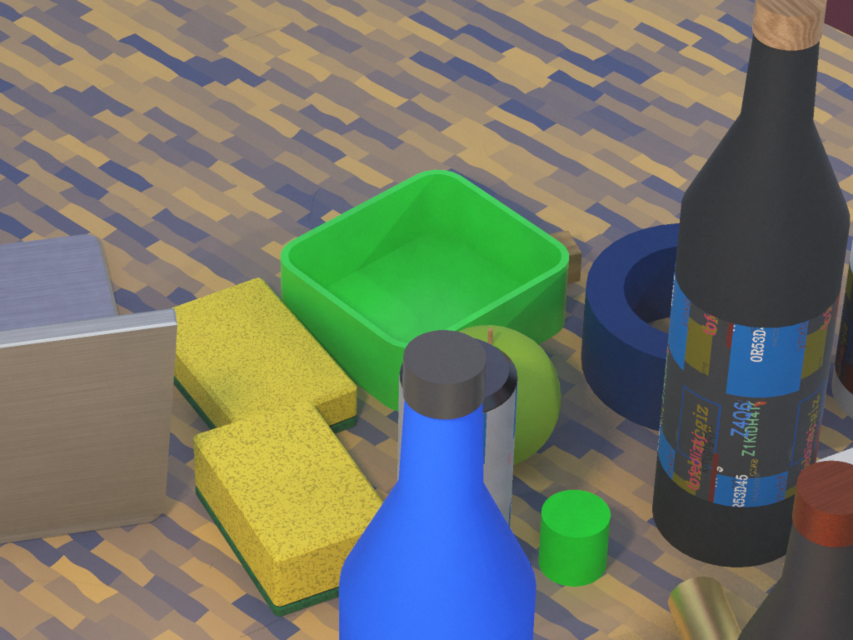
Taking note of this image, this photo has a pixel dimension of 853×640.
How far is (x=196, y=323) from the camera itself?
4.847 ft

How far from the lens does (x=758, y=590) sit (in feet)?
4.51

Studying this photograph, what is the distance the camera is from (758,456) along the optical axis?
134.1 cm

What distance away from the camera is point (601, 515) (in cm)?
136.6

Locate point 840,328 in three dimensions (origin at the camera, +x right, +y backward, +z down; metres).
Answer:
(0.210, -1.465, 0.004)

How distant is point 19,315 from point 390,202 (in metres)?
0.20

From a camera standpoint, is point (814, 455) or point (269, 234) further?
point (269, 234)

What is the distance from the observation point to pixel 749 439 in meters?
1.33

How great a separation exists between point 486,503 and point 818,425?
323mm

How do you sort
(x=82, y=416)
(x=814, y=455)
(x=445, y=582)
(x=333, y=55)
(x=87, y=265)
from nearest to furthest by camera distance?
(x=445, y=582)
(x=82, y=416)
(x=814, y=455)
(x=87, y=265)
(x=333, y=55)

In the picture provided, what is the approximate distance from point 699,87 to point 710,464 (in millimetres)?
401

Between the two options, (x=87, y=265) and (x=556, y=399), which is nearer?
(x=556, y=399)

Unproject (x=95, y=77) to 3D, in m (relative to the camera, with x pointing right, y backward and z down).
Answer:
(-0.194, -1.690, -0.142)

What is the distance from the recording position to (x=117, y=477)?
4.428 ft

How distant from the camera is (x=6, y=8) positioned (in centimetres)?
174.4

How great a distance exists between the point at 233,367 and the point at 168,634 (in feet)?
0.54

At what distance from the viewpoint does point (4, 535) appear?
138.2cm

